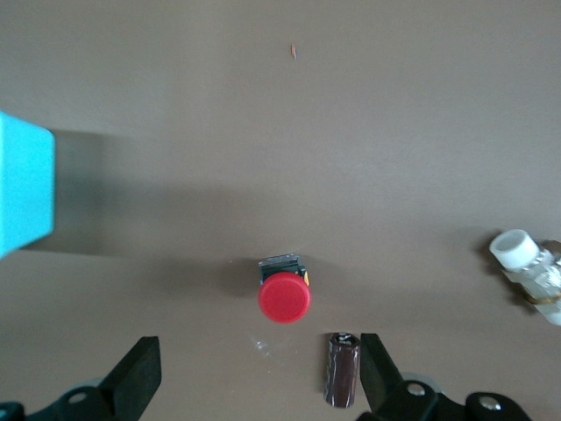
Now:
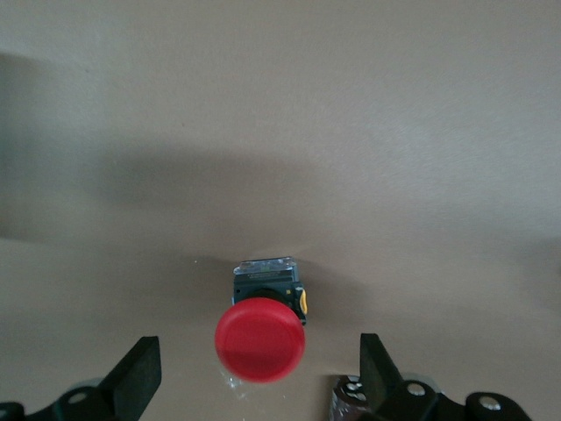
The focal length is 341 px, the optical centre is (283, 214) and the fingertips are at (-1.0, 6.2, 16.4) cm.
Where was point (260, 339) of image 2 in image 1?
[285, 295]
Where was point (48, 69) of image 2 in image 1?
[128, 142]
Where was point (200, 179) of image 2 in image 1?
[231, 206]
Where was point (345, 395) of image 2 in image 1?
[338, 342]
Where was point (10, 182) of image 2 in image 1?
[101, 217]
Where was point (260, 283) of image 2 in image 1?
[278, 268]
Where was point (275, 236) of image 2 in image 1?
[283, 240]
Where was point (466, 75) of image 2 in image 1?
[397, 129]
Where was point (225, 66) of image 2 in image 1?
[244, 133]
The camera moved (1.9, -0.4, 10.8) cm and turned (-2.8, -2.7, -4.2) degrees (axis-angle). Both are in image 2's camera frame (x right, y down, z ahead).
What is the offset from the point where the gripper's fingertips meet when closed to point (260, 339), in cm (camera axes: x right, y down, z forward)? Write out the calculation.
Same point in image 1: (285, 295)
Lens distortion: small
With the camera's turn undone = (285, 295) rotated by (2.8, 2.7, 4.2) degrees = (296, 278)
Disparity in y = 278 - 339 = -61 px
Pixels from centre = 278 - 214 = 64 px
Depth = (focal length * move down - pixels from centre * move ahead) / disparity = (341 * (-0.4) - 64 * 10.8) / (-61) = (-136.4 - 691.2) / (-61) = -827.6 / (-61) = 13.6 cm
Right of the camera = (x - centre x) * depth / focal length = (260 - 283) * 13.6 / 341 = -0.9 cm
Down from the camera = (y - centre y) * depth / focal length = (339 - 214) * 13.6 / 341 = 5.0 cm
From the fingertips = (right, down, depth) - fingertips = (-0.9, 5.0, 13.6) - (-1.0, 6.2, 16.4) = (0.1, -1.2, -2.8) cm
Between the fingers? maybe
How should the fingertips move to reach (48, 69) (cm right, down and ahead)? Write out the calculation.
Same point in image 1: (128, 142)
Lens distortion: small
With the camera's turn undone = (128, 142) rotated by (2.8, 2.7, 4.2) degrees = (151, 115)
Disparity in x = 151 - 48 = 103 px
Pixels from centre = 151 - 283 = -132 px
Depth = (focal length * move right - pixels from centre * move ahead) / disparity = (341 * 1.9 - (-132) * 10.8) / 103 = (647.9 - (-1425.6)) / 103 = 2073.5 / 103 = 20.1 cm
Right of the camera: about -14.0 cm
Down from the camera: about -8.7 cm
From the fingertips = (right, down, depth) - fingertips = (-14.0, -8.7, 20.1) - (-1.0, 6.2, 16.4) = (-13.0, -14.9, 3.7) cm
Between the fingers? no
